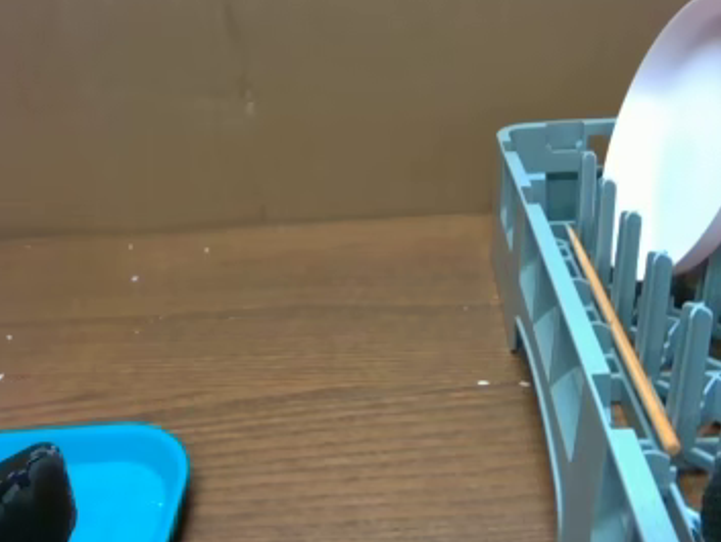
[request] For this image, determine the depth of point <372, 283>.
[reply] 0.530 m
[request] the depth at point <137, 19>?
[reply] 0.565 m
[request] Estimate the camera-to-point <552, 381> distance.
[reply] 0.312 m
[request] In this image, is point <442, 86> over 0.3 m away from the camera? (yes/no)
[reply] yes
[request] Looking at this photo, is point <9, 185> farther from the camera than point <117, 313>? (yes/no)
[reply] yes
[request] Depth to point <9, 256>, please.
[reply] 0.645 m
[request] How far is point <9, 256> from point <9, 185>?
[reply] 0.070 m
